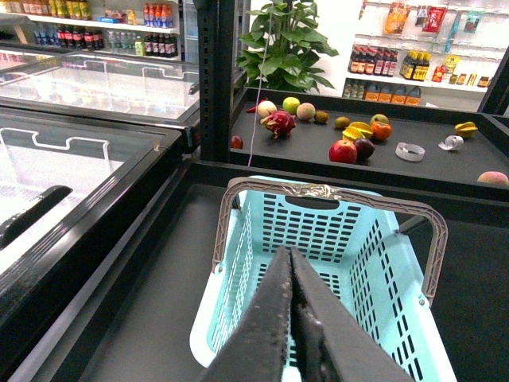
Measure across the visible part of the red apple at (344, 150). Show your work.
Actual size ≈ 9.2 cm
Opposite edges: (329, 149), (356, 152)
Size in the image = √((356 − 329)² + (152 − 149)²) = 27 px
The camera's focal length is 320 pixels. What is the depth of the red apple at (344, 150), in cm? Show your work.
Depth = focal length × actual size ÷ size in the image = 320 × 9.2 ÷ 27 = 109.0 cm
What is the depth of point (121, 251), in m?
0.63
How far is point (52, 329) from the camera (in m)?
0.47
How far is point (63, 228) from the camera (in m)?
0.52
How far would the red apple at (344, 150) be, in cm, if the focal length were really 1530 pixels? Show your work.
Depth = focal length × actual size ÷ size in the image = 1530 × 9.2 ÷ 27 = 521.3 cm
